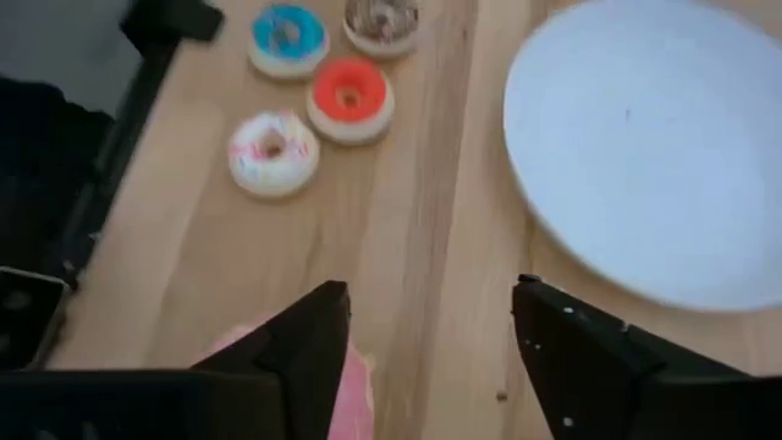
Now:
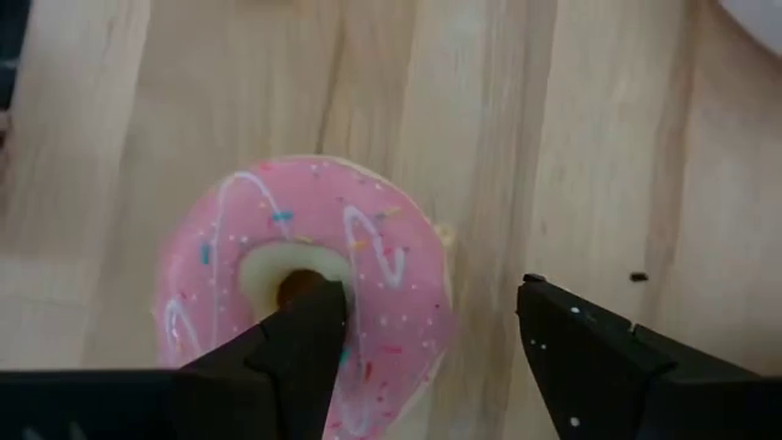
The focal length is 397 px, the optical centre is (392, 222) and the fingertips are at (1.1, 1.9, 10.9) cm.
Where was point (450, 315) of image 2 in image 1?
[372, 424]
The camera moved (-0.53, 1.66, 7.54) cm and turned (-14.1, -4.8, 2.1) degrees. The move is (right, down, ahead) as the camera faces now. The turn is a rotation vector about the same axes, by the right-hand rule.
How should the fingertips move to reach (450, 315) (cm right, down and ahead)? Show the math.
Match in image 1: (372, 424)
Lens distortion: small
Without the rotation = (372, 424) rotated by (14.1, 4.8, -2.1) degrees = (411, 313)
Disparity in x = 411 - 450 = -39 px
Pixels from centre = 411 - 392 = 19 px
Depth = (focal length · move right - pixels from centre · move ahead) / disparity = (397 · (-0.53) - 19 · 7.54) / (-39) = (-210.41 - 143.26) / (-39) = -353.67 / (-39) = 9.1 cm
Right of the camera = (x - centre x) · depth / focal length = (450 - 392) · 9.1 / 397 = 1.3 cm
Down from the camera = (y - centre y) · depth / focal length = (315 - 222) · 9.1 / 397 = 2.1 cm
From the fingertips = (right, down, depth) - fingertips = (1.3, 2.1, 9.1) - (1.1, 1.9, 10.9) = (0.2, 0.2, -1.8) cm
Between the fingers? yes
